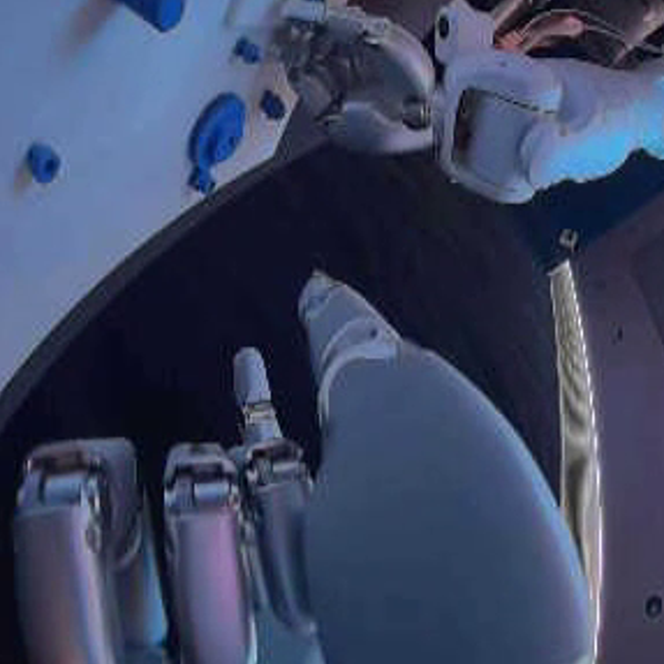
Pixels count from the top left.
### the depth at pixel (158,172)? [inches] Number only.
9.0

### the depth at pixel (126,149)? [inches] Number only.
7.0

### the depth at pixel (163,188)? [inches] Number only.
9.9

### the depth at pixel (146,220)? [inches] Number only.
10.0

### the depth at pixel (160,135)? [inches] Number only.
8.0

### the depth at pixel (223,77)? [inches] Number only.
8.8

